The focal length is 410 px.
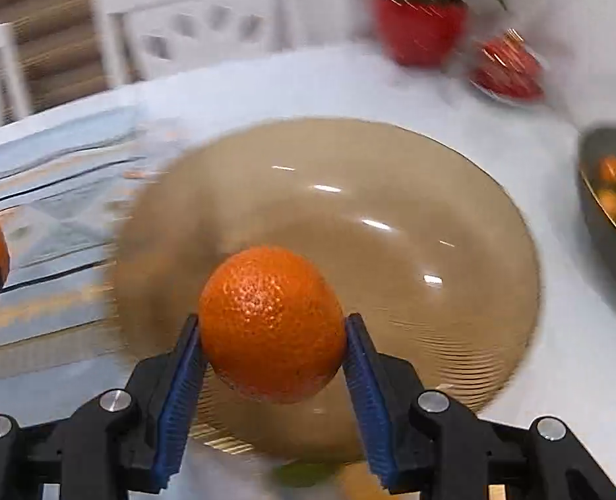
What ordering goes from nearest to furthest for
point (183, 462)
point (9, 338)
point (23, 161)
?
point (183, 462) < point (9, 338) < point (23, 161)

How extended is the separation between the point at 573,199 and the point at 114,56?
0.727 metres

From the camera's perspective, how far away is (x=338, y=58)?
2.004 ft

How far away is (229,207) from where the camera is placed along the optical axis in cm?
32.5

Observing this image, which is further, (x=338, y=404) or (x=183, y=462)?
(x=338, y=404)

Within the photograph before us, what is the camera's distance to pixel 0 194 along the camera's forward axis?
1.167ft

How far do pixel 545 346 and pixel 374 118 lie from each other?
32.9 centimetres

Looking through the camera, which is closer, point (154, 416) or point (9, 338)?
point (154, 416)

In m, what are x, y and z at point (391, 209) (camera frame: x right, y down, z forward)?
(0.068, -0.033, 0.326)

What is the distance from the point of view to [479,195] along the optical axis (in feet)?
0.920

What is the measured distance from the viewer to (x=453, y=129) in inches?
18.17

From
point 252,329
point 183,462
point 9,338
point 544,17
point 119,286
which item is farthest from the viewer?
point 544,17

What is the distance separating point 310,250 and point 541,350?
0.197 m

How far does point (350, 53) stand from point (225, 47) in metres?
0.229

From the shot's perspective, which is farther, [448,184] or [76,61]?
[76,61]

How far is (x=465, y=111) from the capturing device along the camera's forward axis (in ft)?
1.624

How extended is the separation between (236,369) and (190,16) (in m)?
0.707

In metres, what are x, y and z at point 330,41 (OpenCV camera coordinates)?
(0.050, -0.409, 0.730)

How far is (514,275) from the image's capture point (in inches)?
9.33

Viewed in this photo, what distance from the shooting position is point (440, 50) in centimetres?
54.3

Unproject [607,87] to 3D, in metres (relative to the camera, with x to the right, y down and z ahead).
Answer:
(0.408, -0.205, 0.404)

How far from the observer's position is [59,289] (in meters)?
0.281
